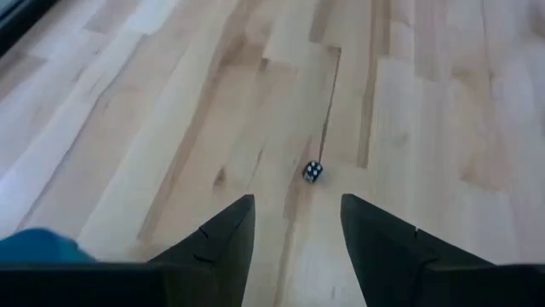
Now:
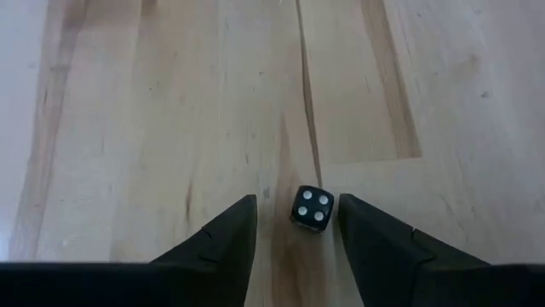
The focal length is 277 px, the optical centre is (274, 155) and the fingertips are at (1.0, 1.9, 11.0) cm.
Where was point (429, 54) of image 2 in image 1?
[386, 128]
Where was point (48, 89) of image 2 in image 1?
[208, 90]
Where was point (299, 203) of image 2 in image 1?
[308, 164]
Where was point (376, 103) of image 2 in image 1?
[355, 141]
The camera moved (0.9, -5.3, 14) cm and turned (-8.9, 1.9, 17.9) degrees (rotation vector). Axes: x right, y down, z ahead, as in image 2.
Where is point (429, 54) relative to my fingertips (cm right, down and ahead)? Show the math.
Match in image 1: (386, 128)
Lens distortion: small
With the camera's turn undone = (386, 128) rotated by (8.9, -1.9, -17.9) degrees = (359, 52)
Shift in x = 359 − 429 = -70 px
Pixels from centre = 359 − 274 = 85 px
Depth = (focal length × move right − pixels from centre × move ahead) / shift = (277 × 0.9 − 85 × 14) / (-70) = (249.3 − 1190) / (-70) = -940.7 / (-70) = 13.4 cm
Right of the camera ≈ 7.6 cm
Down from the camera ≈ -5.0 cm
From the fingertips = (right, down, depth) − fingertips = (7.6, -5.0, 13.4) − (1.0, 1.9, 11.0) = (6.6, -6.9, 2.4) cm
Would closing now pinch that exact spot? no
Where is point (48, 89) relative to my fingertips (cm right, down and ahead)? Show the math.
Match in image 1: (208, 90)
Lens distortion: small
With the camera's turn undone = (208, 90) rotated by (8.9, -1.9, -17.9) degrees = (171, 69)
Shift in x = 171 − 48 = 123 px
Pixels from centre = 171 − 274 = -103 px
Depth = (focal length × move right − pixels from centre × move ahead) / shift = (277 × 0.9 − (-103) × 14) / 123 = (249.3 − (-1442)) / 123 = 1691.3 / 123 = 13.8 cm
Right of the camera = (x − centre x) × depth / focal length = (48 − 274) × 13.8 / 277 = -11.3 cm
Down from the camera = (y − centre y) × depth / focal length = (89 − 155) × 13.8 / 277 = -3.3 cm
From the fingertips = (right, down, depth) − fingertips = (-11.3, -3.3, 13.8) − (1.0, 1.9, 11.0) = (-12.3, -5.2, 2.8) cm
Would closing now pinch that exact spot? no
